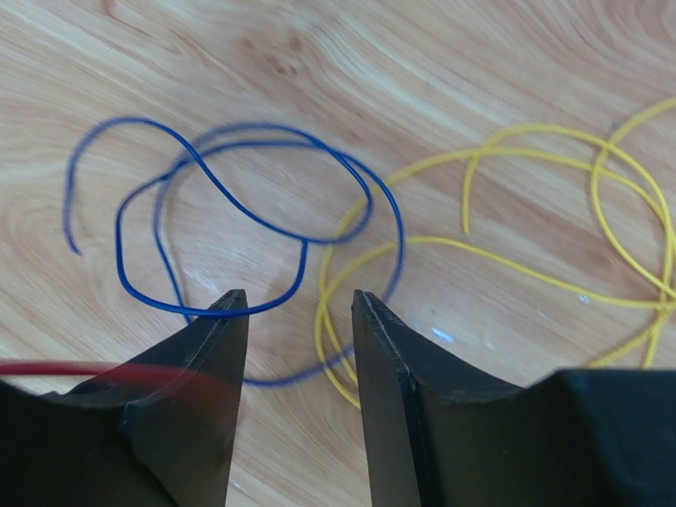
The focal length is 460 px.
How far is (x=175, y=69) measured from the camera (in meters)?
0.174

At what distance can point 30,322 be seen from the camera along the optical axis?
0.576 ft

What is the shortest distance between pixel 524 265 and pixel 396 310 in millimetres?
51

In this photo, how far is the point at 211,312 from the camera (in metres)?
0.121

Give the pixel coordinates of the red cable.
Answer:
(35, 370)

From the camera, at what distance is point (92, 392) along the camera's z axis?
0.065 meters

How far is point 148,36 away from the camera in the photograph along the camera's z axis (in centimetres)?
17.4

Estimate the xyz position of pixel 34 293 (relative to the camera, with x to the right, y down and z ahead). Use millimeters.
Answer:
(-124, 17, 175)

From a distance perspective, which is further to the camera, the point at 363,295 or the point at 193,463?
the point at 363,295

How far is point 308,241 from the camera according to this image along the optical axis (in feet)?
0.575

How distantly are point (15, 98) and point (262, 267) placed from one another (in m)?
0.124

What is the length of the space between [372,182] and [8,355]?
0.539 ft

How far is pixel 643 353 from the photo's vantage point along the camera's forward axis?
0.176m

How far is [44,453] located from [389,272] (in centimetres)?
14.5

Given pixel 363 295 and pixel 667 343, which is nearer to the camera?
pixel 363 295

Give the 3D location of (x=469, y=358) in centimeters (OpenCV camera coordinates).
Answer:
(4.9, 4.0, 17.6)

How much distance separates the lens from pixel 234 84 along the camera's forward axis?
0.572 ft

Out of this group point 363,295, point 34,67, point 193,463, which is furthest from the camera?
point 34,67

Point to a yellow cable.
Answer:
[532, 158]

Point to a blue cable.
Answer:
(204,174)
